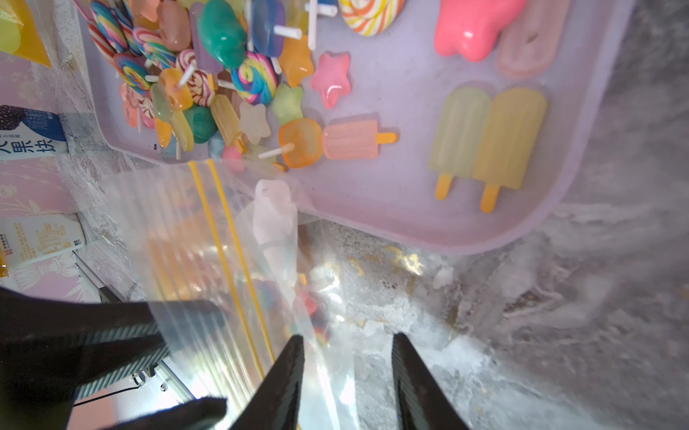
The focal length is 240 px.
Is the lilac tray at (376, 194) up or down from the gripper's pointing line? Up
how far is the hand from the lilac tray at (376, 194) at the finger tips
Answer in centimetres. About 6.1 cm
